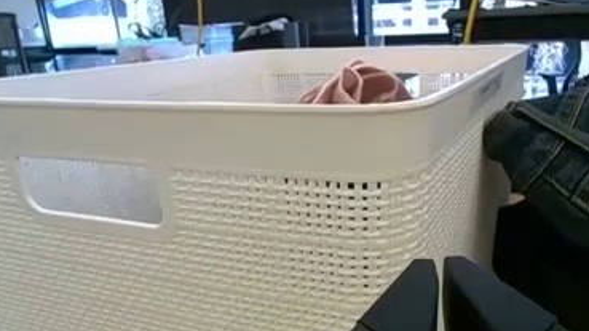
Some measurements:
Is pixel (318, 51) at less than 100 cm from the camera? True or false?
True.
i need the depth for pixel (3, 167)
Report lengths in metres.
Approximately 0.266 m.
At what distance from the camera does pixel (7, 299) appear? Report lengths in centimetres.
Approximately 31.2 cm.
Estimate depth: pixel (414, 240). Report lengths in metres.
Approximately 0.188 m.
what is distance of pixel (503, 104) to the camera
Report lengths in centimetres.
Approximately 30.9 cm.
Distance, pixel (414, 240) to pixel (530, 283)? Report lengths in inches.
Approximately 9.7 in.
